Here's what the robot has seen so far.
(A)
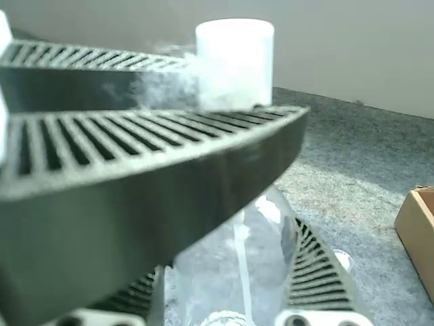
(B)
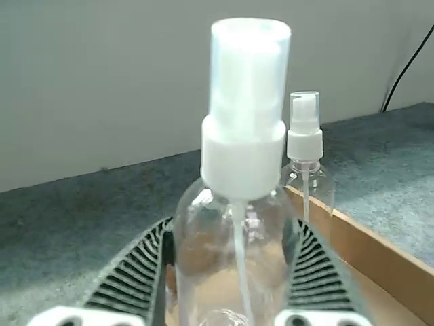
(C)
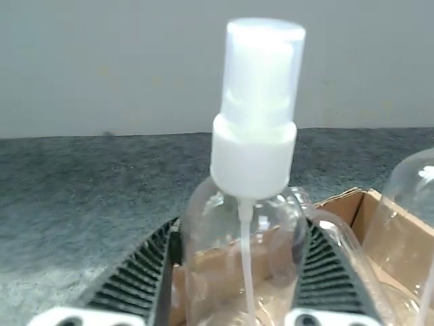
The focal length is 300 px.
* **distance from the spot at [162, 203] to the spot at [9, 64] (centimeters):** 19.3
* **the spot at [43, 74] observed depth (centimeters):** 28.3
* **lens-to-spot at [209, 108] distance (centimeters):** 32.3
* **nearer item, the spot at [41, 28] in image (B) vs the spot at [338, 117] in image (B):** spot at [41, 28] in image (B)
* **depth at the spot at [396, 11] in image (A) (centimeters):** 35.5
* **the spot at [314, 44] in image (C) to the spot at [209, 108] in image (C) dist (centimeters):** 12.1
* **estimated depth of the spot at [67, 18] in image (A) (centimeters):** 55.0
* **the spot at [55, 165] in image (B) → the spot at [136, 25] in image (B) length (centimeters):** 20.6
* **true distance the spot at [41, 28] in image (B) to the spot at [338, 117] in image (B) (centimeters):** 40.0
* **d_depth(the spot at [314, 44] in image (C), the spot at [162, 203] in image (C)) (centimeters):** 6.6
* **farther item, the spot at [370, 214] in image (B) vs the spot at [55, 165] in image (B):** spot at [55, 165] in image (B)
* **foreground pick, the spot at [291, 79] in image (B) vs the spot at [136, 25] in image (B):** spot at [136, 25] in image (B)
